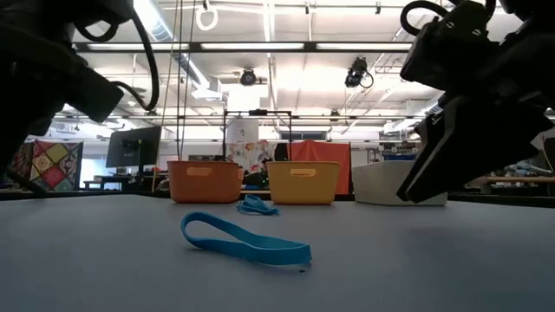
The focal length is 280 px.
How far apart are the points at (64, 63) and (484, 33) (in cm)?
32.1
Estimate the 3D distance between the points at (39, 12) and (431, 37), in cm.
35.8
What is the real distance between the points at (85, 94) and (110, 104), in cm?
2.4
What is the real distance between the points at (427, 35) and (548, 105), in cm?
9.0
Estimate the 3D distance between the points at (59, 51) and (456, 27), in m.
0.300
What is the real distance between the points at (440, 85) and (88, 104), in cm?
36.0
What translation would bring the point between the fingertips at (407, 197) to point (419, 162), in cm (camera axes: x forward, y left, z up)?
1.8, -1.9, 2.8
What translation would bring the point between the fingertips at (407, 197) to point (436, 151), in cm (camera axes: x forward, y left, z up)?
-2.2, -1.2, 3.7
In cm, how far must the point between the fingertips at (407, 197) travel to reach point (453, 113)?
7.4
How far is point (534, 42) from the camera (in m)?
0.143
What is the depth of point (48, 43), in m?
0.220
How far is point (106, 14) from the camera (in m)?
0.278
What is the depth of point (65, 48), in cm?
22.7
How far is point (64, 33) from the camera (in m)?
0.295
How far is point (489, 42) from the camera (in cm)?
21.4
